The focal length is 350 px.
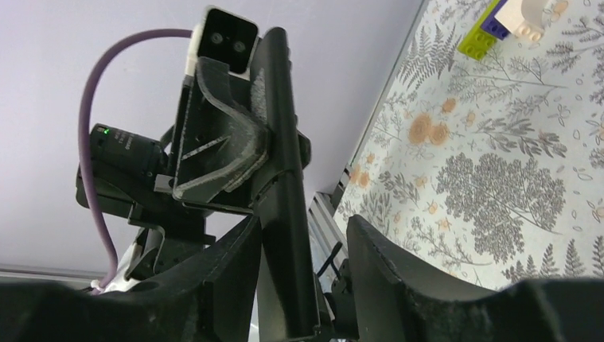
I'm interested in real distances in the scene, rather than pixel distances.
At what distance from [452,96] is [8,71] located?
25.39 inches

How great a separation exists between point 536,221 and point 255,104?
0.278 metres

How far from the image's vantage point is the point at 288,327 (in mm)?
117

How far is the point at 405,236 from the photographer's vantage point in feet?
1.515

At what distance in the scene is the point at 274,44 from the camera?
7.19 inches

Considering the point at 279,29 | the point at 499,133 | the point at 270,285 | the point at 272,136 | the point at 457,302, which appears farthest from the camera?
the point at 499,133

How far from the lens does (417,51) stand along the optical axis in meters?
0.533

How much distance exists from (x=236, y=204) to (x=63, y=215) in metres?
0.588

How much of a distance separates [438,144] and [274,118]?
1.117 feet

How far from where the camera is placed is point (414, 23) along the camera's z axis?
58.6cm

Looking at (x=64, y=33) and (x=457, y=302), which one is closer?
(x=457, y=302)

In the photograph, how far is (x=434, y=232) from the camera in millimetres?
415

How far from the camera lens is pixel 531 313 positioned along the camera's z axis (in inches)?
1.24

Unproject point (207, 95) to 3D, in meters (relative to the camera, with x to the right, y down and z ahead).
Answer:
(-0.056, -0.045, 0.207)

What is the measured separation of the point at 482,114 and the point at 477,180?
77mm

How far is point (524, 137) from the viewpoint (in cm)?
33.6

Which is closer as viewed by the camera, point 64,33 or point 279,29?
point 279,29

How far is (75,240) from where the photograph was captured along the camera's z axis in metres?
0.666

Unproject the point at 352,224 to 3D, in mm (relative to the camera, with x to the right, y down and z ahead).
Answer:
(19, 21, 131)

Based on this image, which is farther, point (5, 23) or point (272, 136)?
point (5, 23)

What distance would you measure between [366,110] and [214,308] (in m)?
0.665

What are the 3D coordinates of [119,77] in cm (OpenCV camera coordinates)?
(-29.6, -15.2, 56.4)

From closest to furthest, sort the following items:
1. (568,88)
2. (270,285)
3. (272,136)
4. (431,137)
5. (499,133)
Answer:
(270,285) < (272,136) < (568,88) < (499,133) < (431,137)
